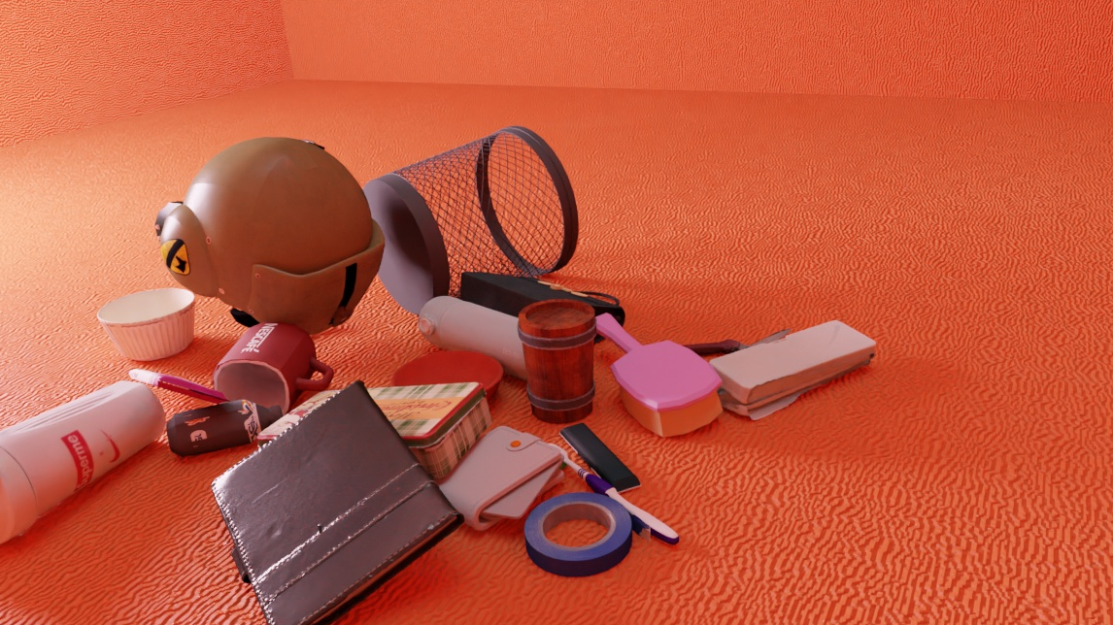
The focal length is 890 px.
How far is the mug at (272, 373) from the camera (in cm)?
98.6
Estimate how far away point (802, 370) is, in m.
0.94
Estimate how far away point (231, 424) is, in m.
0.89
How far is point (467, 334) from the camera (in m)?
1.02
